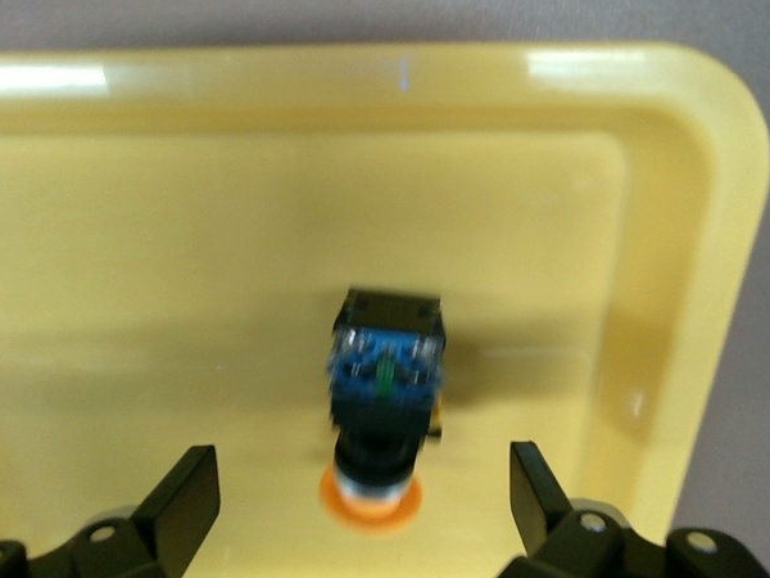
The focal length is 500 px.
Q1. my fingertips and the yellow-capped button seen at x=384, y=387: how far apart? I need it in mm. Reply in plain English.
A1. Straight-line range from the fingertips to the yellow-capped button seen at x=384, y=387: 26 mm.

